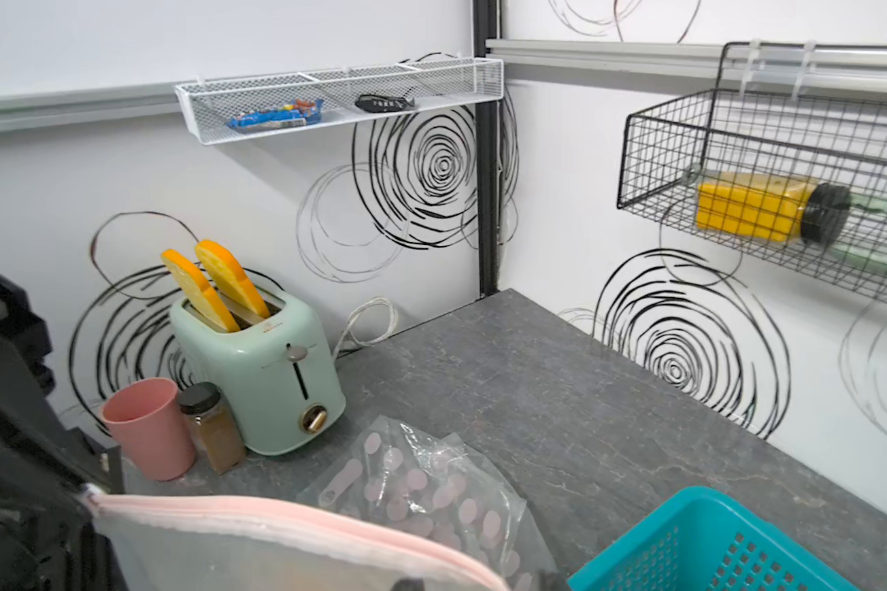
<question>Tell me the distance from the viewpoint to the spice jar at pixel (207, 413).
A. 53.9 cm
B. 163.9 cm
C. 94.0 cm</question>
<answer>A. 53.9 cm</answer>
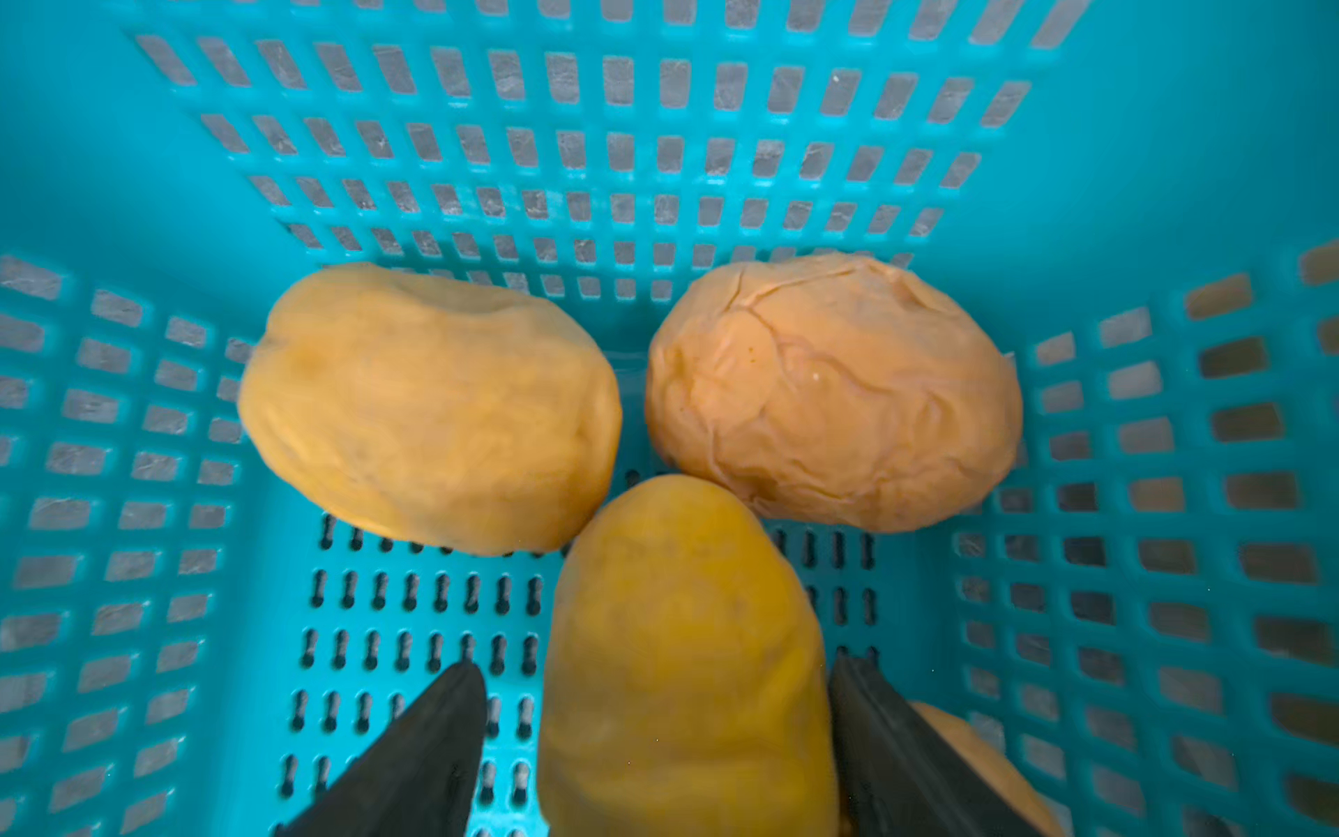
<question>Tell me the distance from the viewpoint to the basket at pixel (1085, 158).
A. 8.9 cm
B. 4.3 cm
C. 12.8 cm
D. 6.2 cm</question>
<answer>A. 8.9 cm</answer>
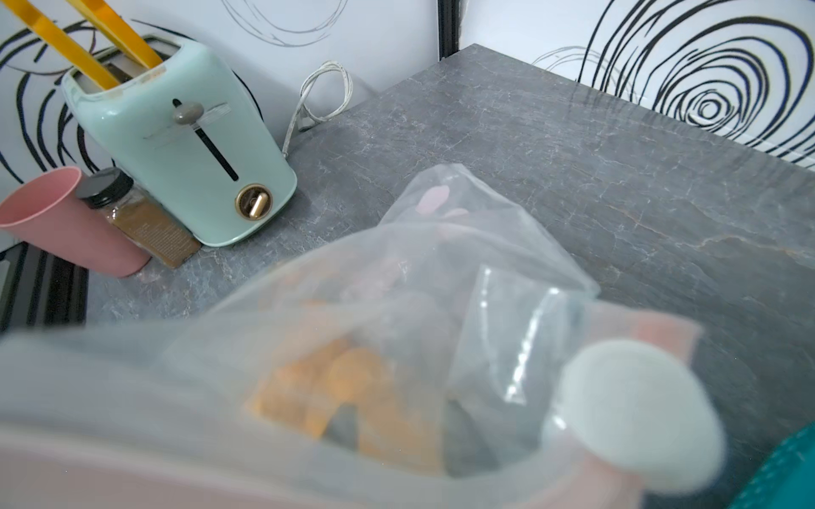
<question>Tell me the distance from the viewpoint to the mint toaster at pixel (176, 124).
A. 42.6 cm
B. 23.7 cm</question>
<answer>B. 23.7 cm</answer>
